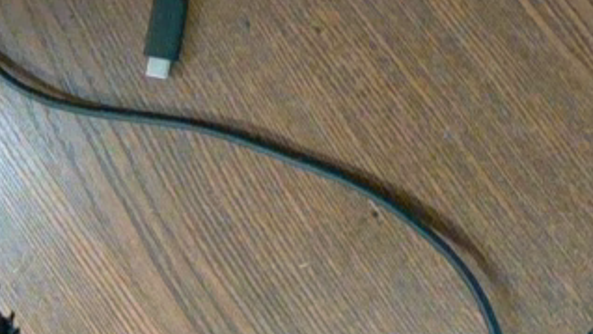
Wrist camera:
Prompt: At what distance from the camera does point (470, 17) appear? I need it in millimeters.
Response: 201 millimeters.

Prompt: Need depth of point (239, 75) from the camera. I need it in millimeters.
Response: 218 millimeters.

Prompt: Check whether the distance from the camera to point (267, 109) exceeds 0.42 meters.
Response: Nope.

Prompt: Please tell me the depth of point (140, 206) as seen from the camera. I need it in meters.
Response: 0.230 meters.

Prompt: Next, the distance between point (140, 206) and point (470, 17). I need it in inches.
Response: 5.4 inches.

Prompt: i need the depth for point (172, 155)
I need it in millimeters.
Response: 226 millimeters.

